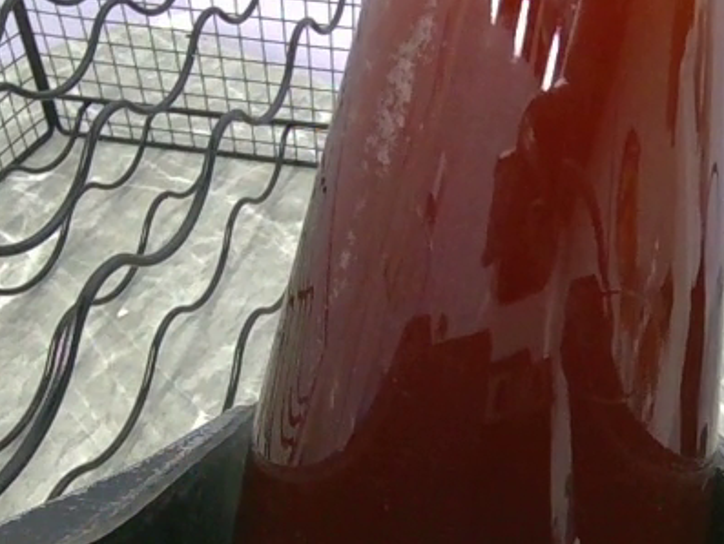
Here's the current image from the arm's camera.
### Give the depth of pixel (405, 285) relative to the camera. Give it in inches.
3.7 inches

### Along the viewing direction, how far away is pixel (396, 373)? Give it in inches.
3.7 inches

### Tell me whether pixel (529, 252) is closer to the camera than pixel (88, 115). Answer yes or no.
Yes

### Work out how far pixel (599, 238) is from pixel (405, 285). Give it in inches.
0.9 inches

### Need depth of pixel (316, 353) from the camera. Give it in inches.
4.0 inches

